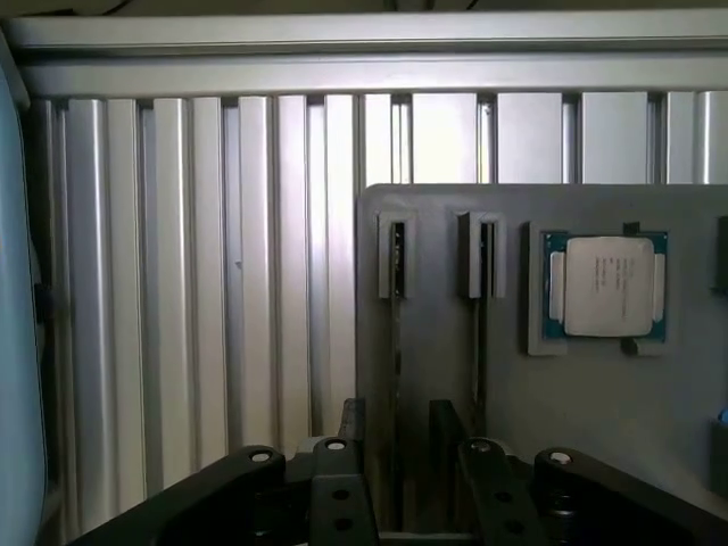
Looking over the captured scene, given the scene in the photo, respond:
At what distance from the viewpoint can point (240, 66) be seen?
0.210m

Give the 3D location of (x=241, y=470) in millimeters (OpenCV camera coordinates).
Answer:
(-26, 41, 95)

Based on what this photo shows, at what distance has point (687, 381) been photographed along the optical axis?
202 mm

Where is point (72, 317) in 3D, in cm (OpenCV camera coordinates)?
(-14.0, 1.9, 21.4)

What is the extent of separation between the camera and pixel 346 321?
21.3 cm

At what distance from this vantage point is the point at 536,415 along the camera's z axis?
0.666 ft

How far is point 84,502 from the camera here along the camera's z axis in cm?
21.6

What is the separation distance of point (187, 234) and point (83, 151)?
63mm

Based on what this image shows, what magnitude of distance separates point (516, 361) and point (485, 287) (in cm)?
4.6

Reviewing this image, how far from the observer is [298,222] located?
8.38 inches

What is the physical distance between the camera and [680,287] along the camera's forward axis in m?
0.201

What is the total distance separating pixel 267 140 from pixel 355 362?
0.113 metres

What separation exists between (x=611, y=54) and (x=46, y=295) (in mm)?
284

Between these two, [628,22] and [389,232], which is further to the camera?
[628,22]

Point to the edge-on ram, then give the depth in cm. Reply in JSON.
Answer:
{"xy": [396, 354], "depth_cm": 20.2}

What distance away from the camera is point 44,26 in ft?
0.680

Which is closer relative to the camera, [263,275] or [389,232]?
[389,232]
